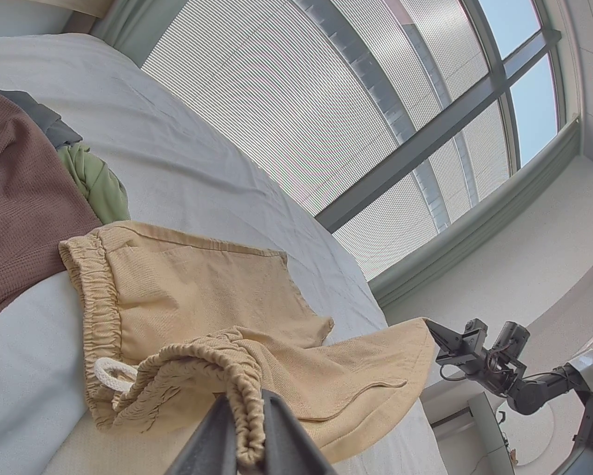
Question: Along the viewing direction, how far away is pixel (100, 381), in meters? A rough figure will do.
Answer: 0.10 m

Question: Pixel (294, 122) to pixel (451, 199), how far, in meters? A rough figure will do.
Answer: 1.31 m

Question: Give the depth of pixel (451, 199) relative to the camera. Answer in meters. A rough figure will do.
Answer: 1.72 m

